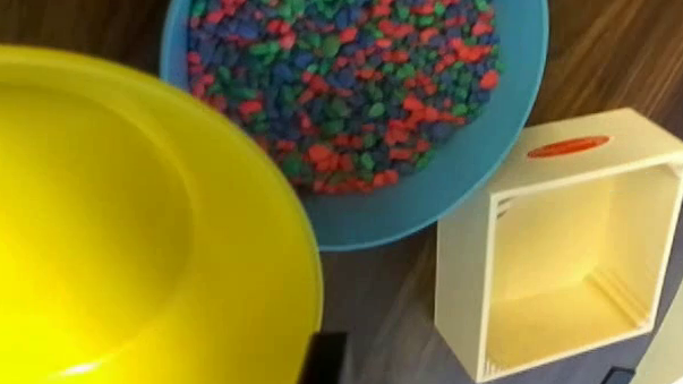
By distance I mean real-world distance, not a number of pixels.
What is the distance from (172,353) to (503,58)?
0.693ft

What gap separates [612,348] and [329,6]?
39.0cm

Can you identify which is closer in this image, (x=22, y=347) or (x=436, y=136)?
(x=22, y=347)

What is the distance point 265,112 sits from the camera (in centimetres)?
39.0

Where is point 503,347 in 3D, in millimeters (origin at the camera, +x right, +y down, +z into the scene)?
(103, 99, 515)

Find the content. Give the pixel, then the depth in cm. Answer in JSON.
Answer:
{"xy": [355, 34], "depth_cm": 38.7}

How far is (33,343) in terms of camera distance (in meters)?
0.315

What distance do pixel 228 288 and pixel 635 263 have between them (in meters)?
0.321

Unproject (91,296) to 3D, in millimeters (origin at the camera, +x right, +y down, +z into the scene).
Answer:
(-92, 39, 315)

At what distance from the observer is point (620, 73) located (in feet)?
1.634

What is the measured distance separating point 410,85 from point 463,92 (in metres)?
0.026

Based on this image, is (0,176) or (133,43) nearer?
(0,176)

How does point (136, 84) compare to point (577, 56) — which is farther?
point (577, 56)

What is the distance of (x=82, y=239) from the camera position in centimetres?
30.4

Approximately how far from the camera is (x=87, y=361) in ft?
1.062

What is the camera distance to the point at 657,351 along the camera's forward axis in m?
1.101

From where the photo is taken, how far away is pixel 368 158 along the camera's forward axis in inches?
16.18

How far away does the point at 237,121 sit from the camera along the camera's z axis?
387 mm
